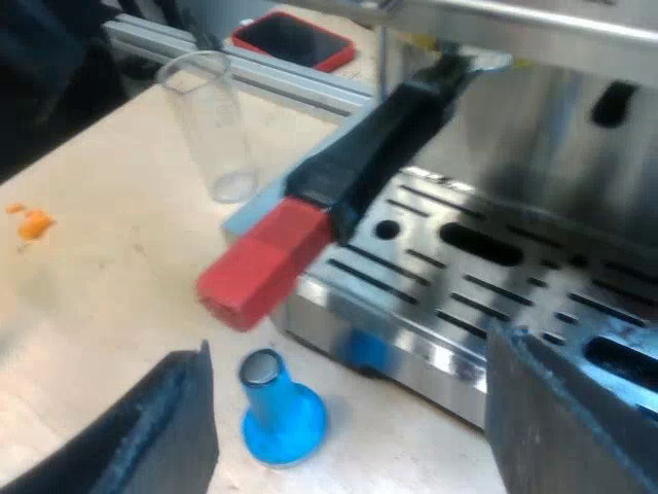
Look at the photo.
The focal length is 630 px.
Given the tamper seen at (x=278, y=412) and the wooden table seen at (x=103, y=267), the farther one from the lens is the wooden table.
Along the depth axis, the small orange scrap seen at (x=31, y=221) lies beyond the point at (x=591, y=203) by 7.0 in.
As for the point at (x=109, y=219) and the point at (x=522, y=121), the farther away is the point at (x=109, y=219).
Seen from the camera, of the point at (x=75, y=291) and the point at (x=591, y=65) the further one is the point at (x=75, y=291).
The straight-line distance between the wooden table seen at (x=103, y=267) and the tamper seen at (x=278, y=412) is 9.3 in.
